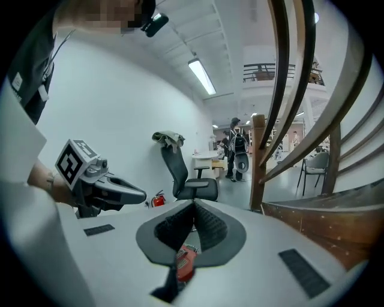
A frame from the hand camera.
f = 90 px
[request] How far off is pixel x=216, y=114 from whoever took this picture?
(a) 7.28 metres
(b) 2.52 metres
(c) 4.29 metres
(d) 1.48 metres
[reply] (c) 4.29 metres
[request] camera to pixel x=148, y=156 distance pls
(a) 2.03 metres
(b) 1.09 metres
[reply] (b) 1.09 metres
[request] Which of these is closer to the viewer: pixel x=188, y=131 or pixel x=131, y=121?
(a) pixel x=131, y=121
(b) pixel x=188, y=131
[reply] (a) pixel x=131, y=121
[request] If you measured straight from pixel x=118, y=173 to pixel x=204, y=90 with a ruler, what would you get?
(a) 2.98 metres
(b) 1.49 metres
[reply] (a) 2.98 metres
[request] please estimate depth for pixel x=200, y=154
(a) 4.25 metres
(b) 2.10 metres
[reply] (b) 2.10 metres
